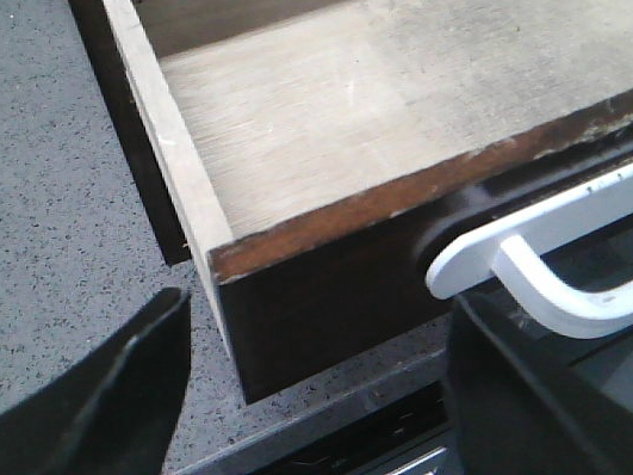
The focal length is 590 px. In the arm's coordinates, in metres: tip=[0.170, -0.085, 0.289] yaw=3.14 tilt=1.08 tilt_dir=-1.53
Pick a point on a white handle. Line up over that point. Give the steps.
White handle: pixel (573, 313)
Spot straight below the gripper: (326, 452)
Error right in the image ≈ 0.063 m
Error up in the image ≈ 0.018 m
Image right, in the arm's axes = (cos(yaw), sin(yaw)) = (cos(3.14), sin(3.14)) = (-1.000, 0.002)
Image up, in the arm's axes = (-sin(yaw), cos(yaw)) = (-0.002, -1.000)
Move = error right × image right + error up × image up = 0.063 × (-1.000, 0.002) + 0.018 × (-0.002, -1.000) = (-0.063, -0.018) m
Goal = tip + move = (0.170, -0.085) + (-0.063, -0.018) = (0.107, -0.103) m
Length of the move = √((-0.063)² + (-0.018)²) = 0.066 m
Lined up to begin with (within 0.02 m)? 0.066 ≥ 0.02, so no
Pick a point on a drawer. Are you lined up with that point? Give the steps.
Drawer: pixel (337, 66)
Spot straight below the gripper: (326, 452)
Error right in the image ≈ 0.006 m
Error up in the image ≈ 0.171 m
Image right, in the arm's axes = (cos(yaw), sin(yaw)) = (cos(3.14), sin(3.14)) = (-1.000, 0.002)
Image up, in the arm's axes = (-sin(yaw), cos(yaw)) = (-0.002, -1.000)
Move = error right × image right + error up × image up = 0.006 × (-1.000, 0.002) + 0.171 × (-0.002, -1.000) = (-0.006, -0.171) m
Goal = tip + move = (0.170, -0.085) + (-0.006, -0.171) = (0.164, -0.256) m
Length of the move = √((-0.006)² + (-0.171)²) = 0.171 m
Lined up (within 0.02 m)? 0.171 ≥ 0.02, so no
